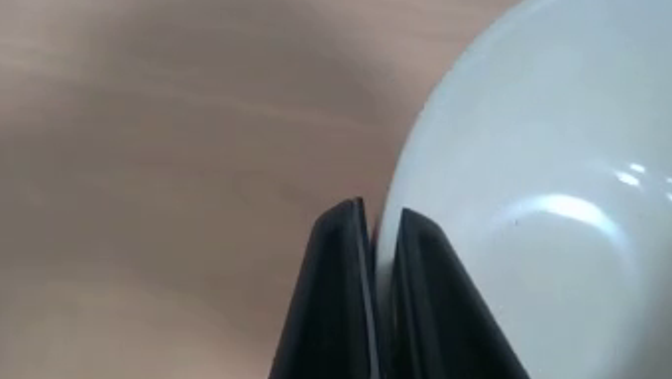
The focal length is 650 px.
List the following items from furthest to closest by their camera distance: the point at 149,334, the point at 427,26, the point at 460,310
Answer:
the point at 427,26 > the point at 149,334 > the point at 460,310

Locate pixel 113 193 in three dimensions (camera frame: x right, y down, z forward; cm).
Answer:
(-7.6, 0.2, 22.1)

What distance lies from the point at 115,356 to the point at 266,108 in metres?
0.112

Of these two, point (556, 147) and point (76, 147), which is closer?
point (556, 147)

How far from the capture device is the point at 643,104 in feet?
0.491

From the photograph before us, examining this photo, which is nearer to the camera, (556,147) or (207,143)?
(556,147)

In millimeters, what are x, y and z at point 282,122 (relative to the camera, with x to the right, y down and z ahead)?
(-21, -26, 256)

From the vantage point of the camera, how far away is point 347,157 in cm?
25.7

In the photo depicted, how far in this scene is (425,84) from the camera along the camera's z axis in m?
0.289

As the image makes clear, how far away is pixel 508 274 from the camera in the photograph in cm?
15.7

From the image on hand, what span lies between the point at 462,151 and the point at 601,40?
0.036m

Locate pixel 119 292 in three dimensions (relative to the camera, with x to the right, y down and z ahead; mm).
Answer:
(-70, 33, 205)

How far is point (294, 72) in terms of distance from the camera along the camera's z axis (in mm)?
271

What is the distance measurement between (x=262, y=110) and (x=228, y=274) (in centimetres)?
7.2

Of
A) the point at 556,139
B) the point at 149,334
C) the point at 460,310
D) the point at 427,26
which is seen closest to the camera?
the point at 460,310

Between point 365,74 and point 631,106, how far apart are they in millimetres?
145

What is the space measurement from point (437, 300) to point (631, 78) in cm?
8.7

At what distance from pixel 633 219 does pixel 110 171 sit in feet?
0.545

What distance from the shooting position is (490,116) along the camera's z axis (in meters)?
0.143

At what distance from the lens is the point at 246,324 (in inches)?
8.34

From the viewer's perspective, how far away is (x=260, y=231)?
231 millimetres

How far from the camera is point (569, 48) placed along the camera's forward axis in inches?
5.44
